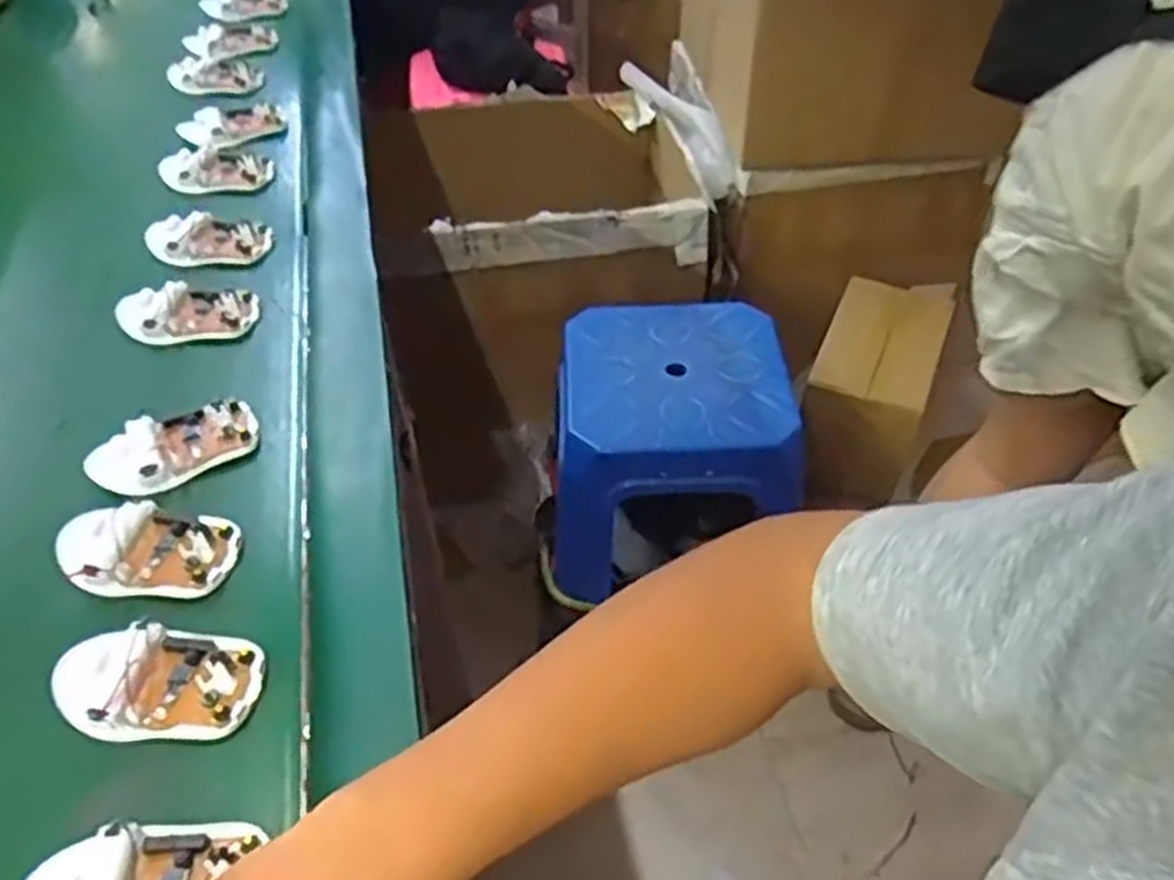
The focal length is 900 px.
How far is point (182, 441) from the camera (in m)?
0.551
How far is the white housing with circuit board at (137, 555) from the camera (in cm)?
49.8
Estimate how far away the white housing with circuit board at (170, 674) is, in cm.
43.7
